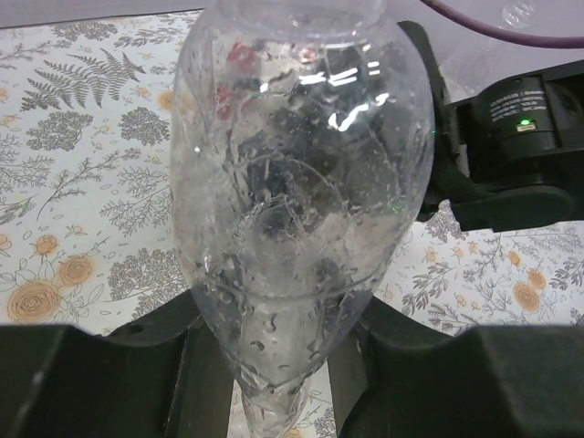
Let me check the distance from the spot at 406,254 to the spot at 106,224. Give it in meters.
Best guess: 0.346 m.
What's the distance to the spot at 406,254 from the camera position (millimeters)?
It's roughly 447 mm from the lens.
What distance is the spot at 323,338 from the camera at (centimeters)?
About 6.2 cm from the camera.
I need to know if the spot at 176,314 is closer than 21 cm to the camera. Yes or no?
yes
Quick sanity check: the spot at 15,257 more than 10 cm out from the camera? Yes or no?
yes
